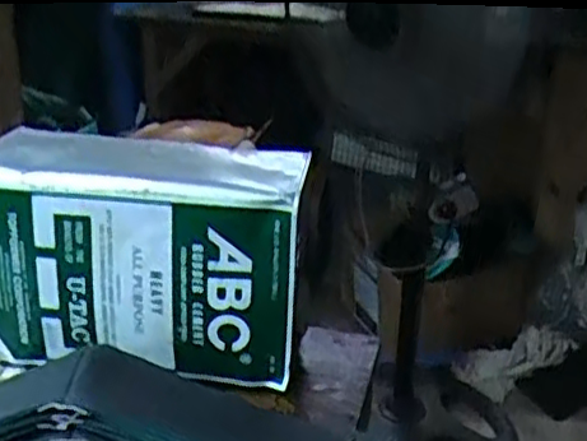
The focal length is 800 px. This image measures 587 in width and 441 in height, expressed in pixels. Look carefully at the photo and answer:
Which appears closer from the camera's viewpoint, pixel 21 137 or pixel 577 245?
pixel 21 137

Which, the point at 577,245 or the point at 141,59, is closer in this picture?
the point at 577,245

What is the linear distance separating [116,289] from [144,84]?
167.5cm

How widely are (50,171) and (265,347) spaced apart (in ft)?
0.622

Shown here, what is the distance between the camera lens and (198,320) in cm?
56.3

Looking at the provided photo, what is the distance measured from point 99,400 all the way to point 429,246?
144.9 centimetres

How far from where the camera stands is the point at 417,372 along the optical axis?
1685mm

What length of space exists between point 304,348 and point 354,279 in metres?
1.387

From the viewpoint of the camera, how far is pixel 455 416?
1616mm

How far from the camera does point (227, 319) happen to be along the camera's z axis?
558 millimetres

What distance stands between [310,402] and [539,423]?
4.001 ft

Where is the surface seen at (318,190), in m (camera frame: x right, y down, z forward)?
(0.072, -0.085, 2.276)

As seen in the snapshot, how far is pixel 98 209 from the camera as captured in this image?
54.0 cm

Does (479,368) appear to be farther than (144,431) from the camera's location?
Yes

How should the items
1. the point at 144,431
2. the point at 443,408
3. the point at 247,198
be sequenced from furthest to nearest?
the point at 443,408 → the point at 247,198 → the point at 144,431

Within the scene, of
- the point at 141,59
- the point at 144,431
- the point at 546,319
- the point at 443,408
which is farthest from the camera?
the point at 141,59

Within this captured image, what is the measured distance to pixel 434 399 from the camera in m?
1.629

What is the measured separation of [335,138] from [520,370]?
746 millimetres

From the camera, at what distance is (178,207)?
0.538m

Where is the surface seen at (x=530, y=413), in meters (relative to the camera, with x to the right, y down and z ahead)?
(0.499, 0.407, 1.674)

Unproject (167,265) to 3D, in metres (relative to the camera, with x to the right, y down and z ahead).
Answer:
(-0.085, 0.031, 0.549)

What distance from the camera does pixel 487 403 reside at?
5.638 ft

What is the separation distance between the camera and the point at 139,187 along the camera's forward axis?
54.5cm
